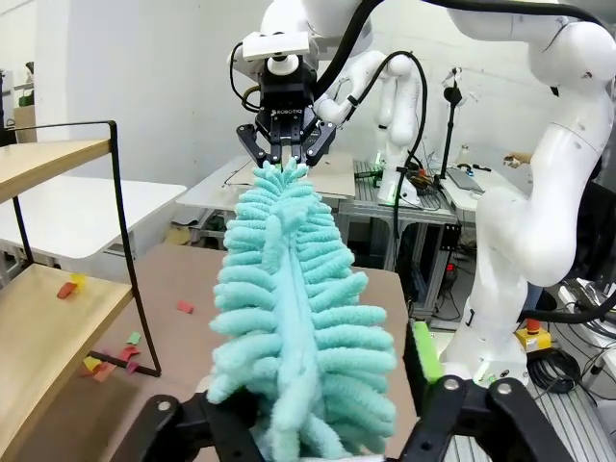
depth of the surface at 128,199
Round it.
Answer: 4 feet
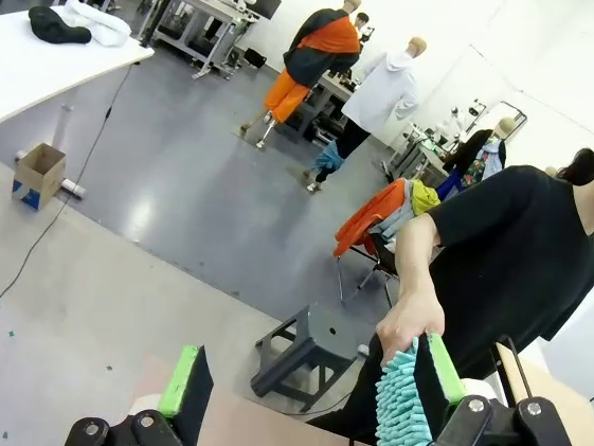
depth of the surface at 142,248
Round it.
Answer: 6 feet
